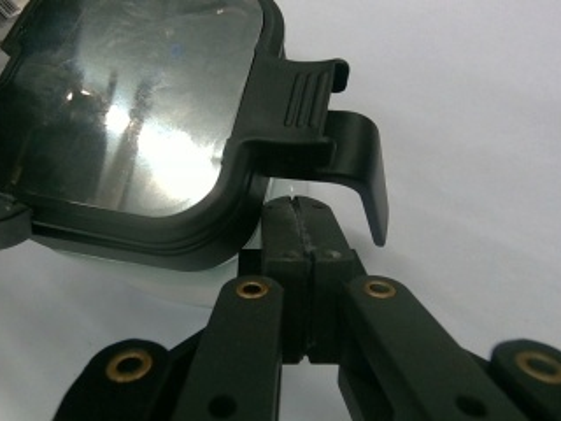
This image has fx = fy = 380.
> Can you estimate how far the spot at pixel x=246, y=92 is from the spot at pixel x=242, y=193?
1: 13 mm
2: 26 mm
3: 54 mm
2
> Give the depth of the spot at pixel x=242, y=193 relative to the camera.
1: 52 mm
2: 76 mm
2
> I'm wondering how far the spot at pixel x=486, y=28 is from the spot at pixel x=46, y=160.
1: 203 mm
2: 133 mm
1
